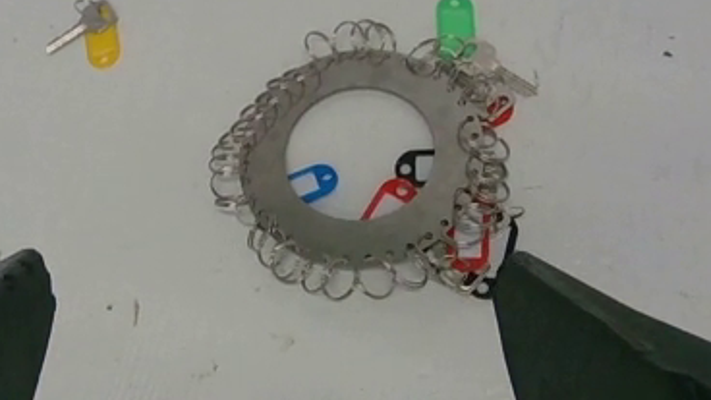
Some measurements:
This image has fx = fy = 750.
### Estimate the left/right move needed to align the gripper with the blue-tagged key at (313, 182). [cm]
right: 2.0 cm

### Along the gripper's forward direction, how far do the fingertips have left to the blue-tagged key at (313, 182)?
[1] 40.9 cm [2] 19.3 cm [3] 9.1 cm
2

